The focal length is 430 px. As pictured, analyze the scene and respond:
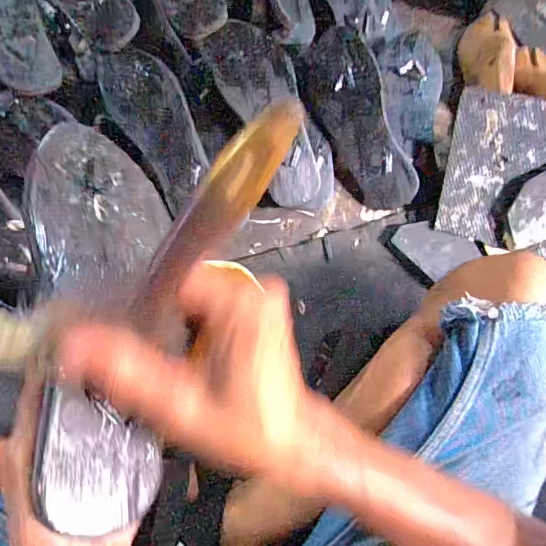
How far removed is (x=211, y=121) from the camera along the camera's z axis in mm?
558

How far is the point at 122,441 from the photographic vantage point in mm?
251

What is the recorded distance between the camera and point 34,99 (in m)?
0.533

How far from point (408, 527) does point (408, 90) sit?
0.545m

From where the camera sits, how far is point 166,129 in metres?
0.557

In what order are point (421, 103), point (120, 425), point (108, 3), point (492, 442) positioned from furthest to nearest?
point (421, 103)
point (108, 3)
point (492, 442)
point (120, 425)

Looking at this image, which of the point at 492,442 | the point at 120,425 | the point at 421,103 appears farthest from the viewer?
the point at 421,103

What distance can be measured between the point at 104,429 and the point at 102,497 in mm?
35

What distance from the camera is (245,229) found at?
0.597 m

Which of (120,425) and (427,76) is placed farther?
(427,76)

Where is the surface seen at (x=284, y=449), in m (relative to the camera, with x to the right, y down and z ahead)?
(0.006, 0.093, 0.228)

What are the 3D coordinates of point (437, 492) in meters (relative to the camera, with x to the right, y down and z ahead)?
(0.110, 0.147, 0.291)

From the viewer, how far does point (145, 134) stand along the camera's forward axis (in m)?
0.560

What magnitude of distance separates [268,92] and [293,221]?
17.0 centimetres

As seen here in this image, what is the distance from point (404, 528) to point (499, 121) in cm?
49.1

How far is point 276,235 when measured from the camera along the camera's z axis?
59.5 centimetres

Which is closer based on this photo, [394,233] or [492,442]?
[492,442]

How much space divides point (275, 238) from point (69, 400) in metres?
0.394

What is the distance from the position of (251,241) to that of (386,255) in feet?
0.593

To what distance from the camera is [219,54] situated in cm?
55.3

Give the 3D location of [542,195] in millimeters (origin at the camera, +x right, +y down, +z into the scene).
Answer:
(337, -97, 542)

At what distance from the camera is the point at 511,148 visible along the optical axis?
54.8cm

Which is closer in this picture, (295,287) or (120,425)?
(120,425)
